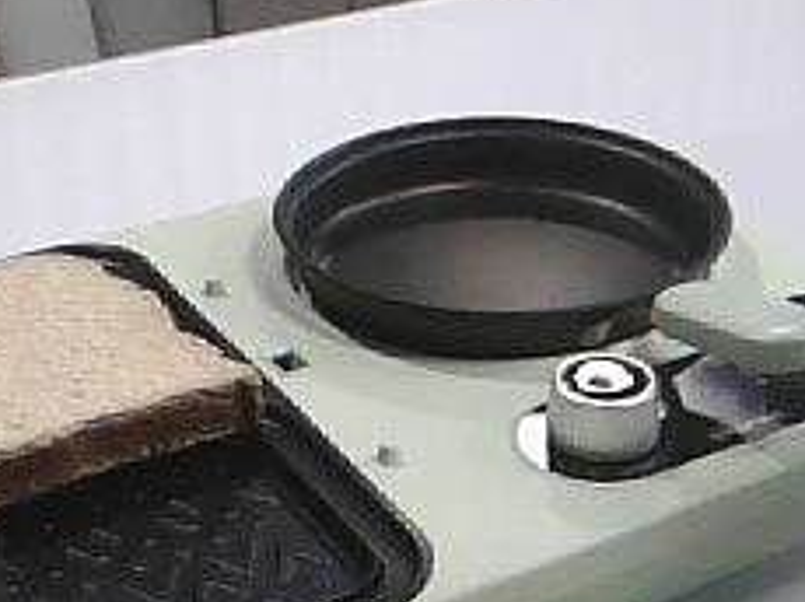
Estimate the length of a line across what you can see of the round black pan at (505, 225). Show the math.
Physical size ~ 16.1 cm
Edge pixels: (274, 238), (729, 238)
Size in the image = 729 - 274 = 455 px
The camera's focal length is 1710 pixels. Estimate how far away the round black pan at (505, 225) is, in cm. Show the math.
Depth = focal length * physical size / size in the image = 1710 * 16.1 / 455 = 60.5 cm
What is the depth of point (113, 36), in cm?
142.7
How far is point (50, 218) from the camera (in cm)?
78.5
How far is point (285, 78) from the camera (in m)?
0.945
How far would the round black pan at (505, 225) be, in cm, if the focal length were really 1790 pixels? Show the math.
Depth = focal length * physical size / size in the image = 1790 * 16.1 / 455 = 63.3 cm
